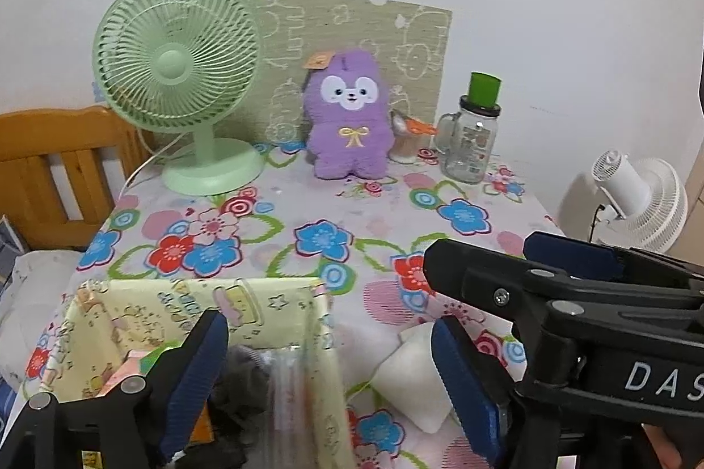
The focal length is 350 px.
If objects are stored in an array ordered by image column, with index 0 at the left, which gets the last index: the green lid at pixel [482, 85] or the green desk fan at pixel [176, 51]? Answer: The green lid
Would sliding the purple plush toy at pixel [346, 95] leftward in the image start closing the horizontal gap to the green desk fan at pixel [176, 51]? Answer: Yes
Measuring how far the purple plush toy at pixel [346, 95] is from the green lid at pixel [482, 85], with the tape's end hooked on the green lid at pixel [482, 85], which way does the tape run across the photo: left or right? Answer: Left
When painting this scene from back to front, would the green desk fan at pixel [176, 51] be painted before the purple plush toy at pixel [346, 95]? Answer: No
